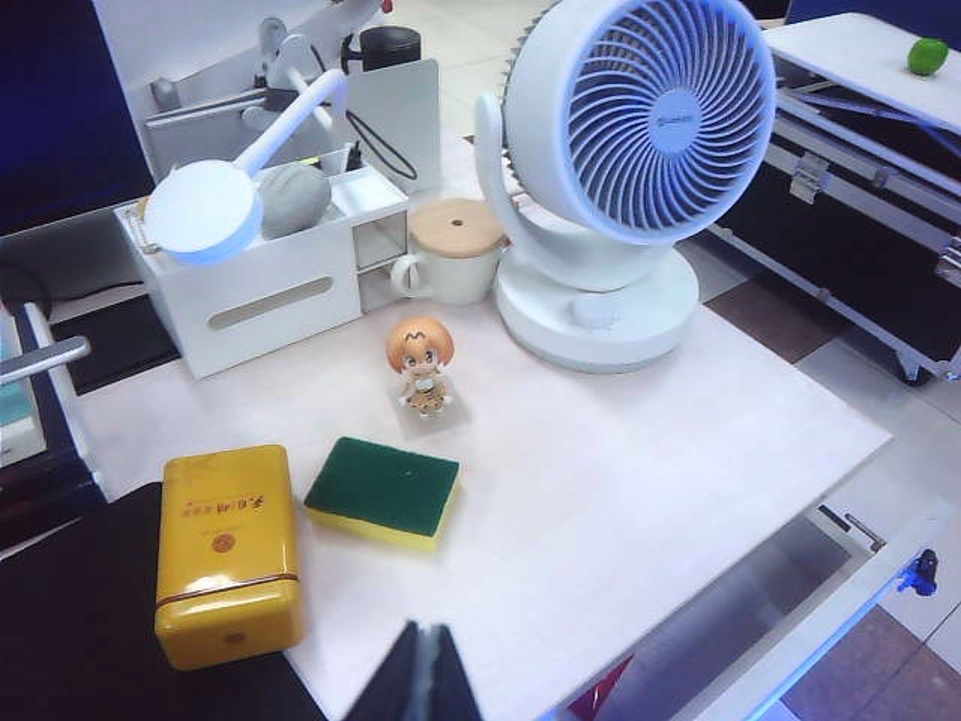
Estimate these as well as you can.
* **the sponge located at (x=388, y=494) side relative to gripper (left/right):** Left.
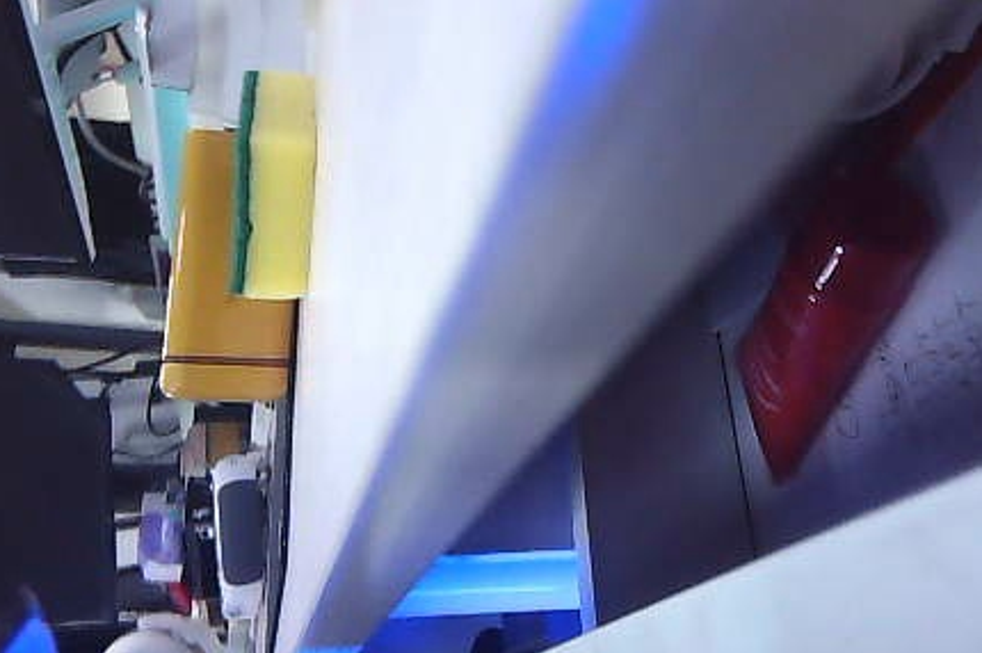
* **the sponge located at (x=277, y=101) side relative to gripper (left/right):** Left.
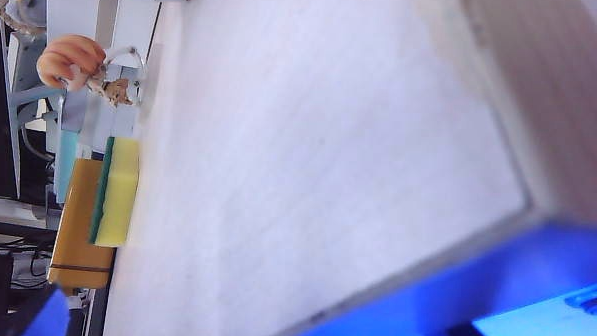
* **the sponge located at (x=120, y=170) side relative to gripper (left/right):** Left.
